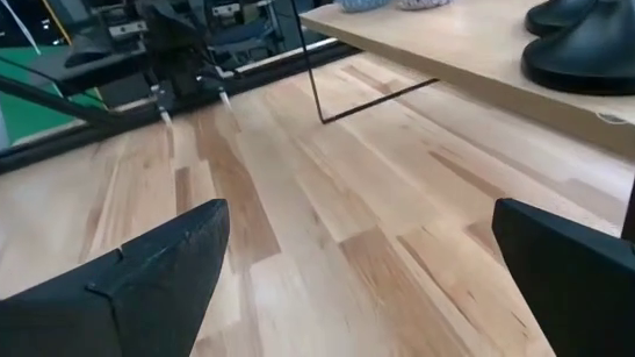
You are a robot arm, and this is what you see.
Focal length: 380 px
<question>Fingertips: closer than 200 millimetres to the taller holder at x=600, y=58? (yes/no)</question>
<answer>yes</answer>
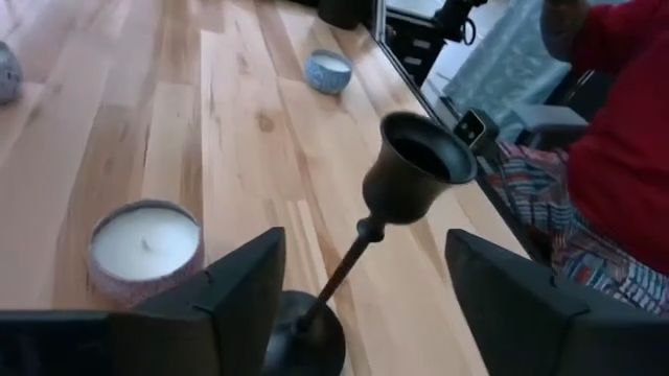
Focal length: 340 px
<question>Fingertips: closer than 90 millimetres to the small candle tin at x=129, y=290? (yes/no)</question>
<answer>no</answer>
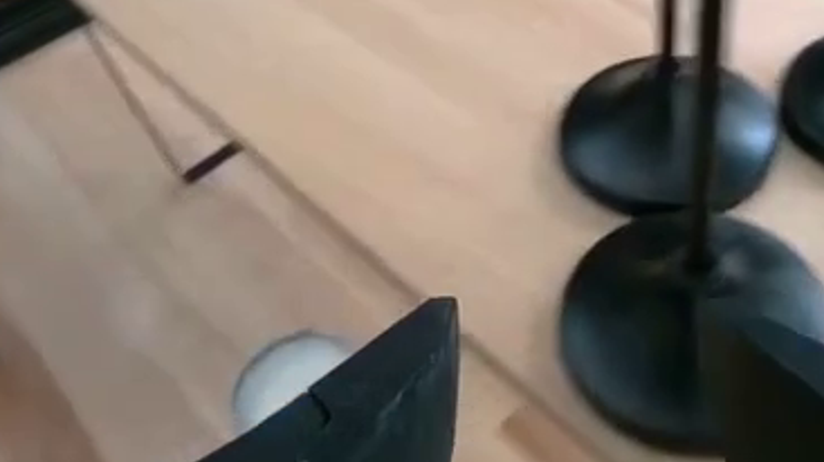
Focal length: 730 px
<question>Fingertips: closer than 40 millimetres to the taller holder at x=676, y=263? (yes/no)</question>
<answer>no</answer>
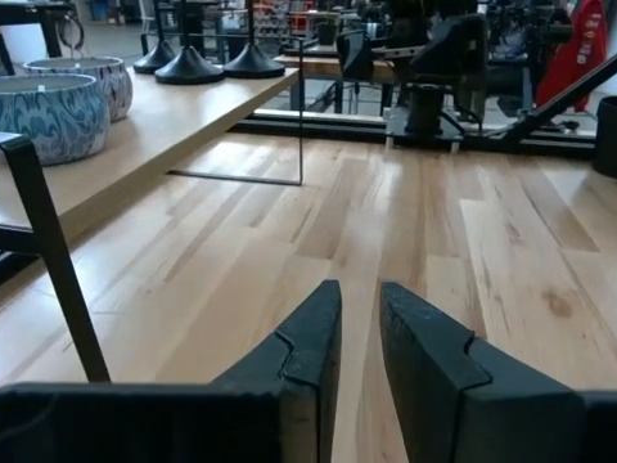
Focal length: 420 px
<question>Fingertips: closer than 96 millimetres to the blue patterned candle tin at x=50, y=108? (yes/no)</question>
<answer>no</answer>
